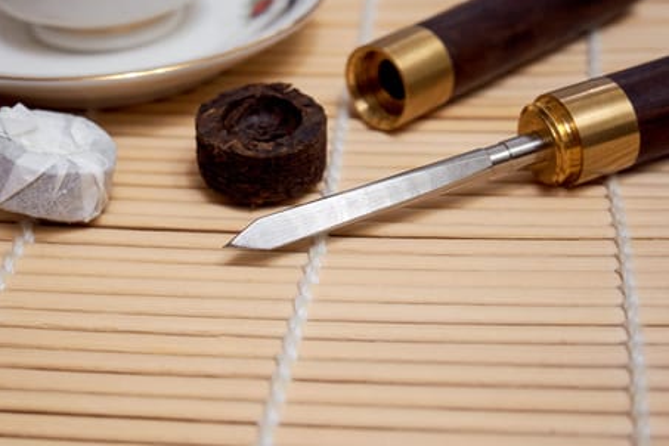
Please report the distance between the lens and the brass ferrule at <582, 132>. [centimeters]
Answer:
28.6 cm
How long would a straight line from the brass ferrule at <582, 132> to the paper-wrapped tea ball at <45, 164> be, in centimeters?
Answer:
10.3 cm
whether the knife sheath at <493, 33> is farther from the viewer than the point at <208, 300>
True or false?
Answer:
true
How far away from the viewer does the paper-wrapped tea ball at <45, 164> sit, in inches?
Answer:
11.0 in
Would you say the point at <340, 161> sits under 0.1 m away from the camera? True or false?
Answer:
false
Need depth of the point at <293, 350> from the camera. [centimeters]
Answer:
26.2 cm
